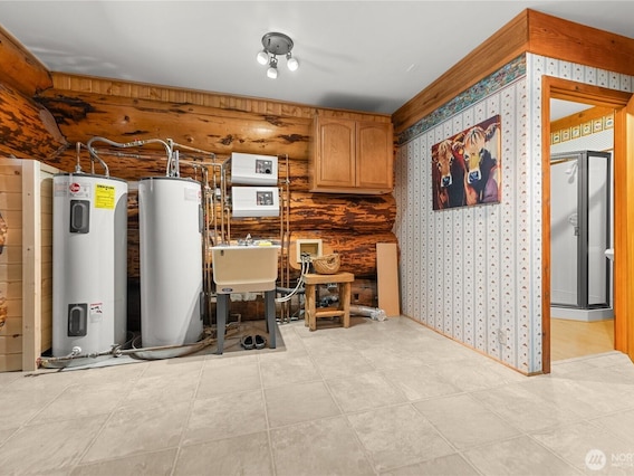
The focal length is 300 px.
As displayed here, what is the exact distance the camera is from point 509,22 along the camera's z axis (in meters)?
2.13

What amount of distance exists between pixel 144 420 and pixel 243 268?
4.32ft

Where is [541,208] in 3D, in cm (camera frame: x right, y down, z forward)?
(164, -22, 208)

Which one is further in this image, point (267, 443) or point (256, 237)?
point (256, 237)

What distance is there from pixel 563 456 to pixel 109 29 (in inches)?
153

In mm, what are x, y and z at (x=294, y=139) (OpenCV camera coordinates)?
(-269, -1212, 3648)

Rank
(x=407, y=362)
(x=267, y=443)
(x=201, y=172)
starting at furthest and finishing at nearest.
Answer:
(x=201, y=172) > (x=407, y=362) > (x=267, y=443)

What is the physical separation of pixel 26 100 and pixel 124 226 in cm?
136

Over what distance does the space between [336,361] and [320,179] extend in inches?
77.0

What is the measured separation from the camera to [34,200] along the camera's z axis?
237 centimetres

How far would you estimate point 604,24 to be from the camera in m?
2.10

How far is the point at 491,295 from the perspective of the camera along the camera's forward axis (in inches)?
94.5

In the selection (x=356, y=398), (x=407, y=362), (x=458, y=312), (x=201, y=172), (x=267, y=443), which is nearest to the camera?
(x=267, y=443)

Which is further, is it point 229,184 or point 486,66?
point 229,184

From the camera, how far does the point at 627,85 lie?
2.29 m

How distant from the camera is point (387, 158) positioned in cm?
359

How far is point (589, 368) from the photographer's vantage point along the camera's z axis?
213 centimetres

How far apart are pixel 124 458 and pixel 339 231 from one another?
3.02 meters

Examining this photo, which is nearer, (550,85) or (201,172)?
(550,85)

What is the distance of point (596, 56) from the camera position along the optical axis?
2175mm

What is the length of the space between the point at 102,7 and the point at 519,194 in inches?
128

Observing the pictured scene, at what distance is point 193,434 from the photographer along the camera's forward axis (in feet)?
5.10

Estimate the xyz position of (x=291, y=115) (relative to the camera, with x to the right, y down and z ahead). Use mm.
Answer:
(-292, -1477, 3595)
